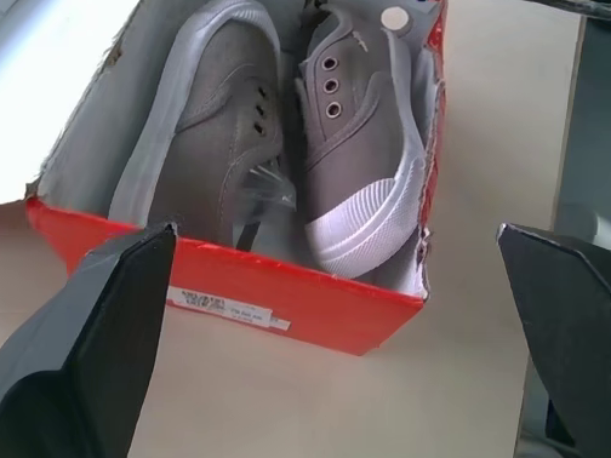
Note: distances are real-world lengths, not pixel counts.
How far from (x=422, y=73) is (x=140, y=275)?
178mm

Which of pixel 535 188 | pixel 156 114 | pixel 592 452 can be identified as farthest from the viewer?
pixel 535 188

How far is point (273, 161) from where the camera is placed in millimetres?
203

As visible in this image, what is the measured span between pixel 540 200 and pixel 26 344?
0.892ft

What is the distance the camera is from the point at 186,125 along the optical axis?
0.19 meters

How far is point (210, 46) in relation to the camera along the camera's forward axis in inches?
7.87

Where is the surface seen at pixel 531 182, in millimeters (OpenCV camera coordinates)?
(131, -27, 277)

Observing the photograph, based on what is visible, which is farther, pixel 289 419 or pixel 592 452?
pixel 289 419

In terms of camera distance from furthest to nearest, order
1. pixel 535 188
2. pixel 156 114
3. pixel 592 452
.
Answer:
pixel 535 188, pixel 156 114, pixel 592 452

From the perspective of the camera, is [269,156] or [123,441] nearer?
[123,441]

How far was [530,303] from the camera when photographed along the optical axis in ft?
0.29

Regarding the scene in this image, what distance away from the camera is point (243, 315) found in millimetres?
202

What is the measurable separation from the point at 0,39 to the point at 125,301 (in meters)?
0.20

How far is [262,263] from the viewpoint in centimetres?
14.9

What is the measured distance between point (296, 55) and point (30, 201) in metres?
0.17

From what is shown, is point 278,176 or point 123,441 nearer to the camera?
point 123,441

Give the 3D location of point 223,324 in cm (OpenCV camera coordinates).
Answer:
(-3.6, 4.2, 21.4)

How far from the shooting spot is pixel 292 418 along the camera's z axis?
0.20 m

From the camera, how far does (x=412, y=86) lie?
8.55 inches

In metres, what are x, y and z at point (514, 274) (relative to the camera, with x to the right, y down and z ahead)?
(0.041, 0.009, 0.094)

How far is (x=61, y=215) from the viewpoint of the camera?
14.1cm

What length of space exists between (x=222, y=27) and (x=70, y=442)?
0.18 meters
